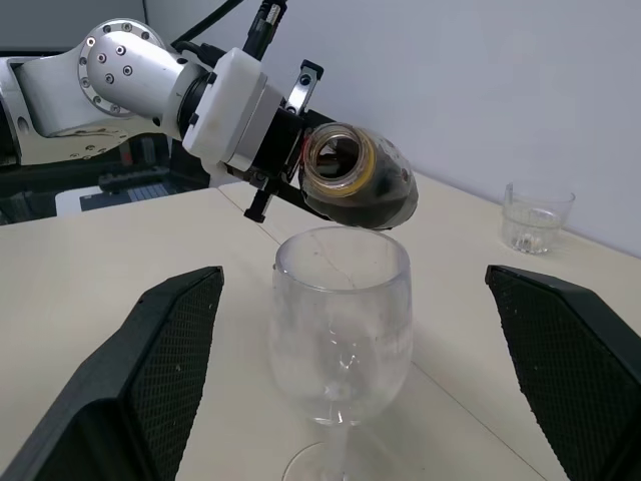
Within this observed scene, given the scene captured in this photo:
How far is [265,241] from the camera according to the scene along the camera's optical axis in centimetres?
56.8

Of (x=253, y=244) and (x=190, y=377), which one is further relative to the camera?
(x=253, y=244)

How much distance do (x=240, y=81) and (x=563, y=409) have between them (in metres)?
0.169

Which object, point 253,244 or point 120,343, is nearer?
point 120,343

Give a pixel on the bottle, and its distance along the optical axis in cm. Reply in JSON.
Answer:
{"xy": [353, 182], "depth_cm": 16.7}

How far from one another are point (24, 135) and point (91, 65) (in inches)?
2.45

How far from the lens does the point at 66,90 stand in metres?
0.236

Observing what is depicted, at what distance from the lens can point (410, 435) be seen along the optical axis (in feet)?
0.933

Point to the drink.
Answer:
(376, 195)

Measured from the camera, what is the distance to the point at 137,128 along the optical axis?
266mm

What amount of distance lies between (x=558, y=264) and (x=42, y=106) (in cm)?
57.5

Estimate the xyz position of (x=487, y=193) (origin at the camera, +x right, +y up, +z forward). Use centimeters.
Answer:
(31.7, 7.4, 74.2)

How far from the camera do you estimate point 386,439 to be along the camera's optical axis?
0.916ft

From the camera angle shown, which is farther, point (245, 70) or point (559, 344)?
point (245, 70)

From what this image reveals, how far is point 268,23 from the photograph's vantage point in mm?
226

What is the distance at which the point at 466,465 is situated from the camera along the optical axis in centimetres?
26.8

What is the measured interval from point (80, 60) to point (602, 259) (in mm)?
633

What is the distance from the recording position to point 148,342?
6.4 centimetres

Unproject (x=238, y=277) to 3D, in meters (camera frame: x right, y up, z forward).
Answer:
(-0.090, -0.051, 0.468)
